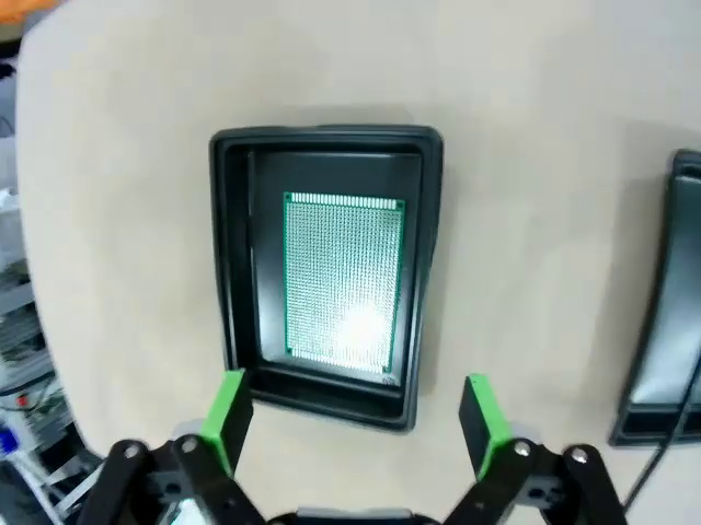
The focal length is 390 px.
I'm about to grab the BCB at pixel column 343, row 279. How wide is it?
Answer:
About 80 millimetres, judging by the image.
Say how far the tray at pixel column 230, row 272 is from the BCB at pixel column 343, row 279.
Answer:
Somewhere around 74 millimetres.
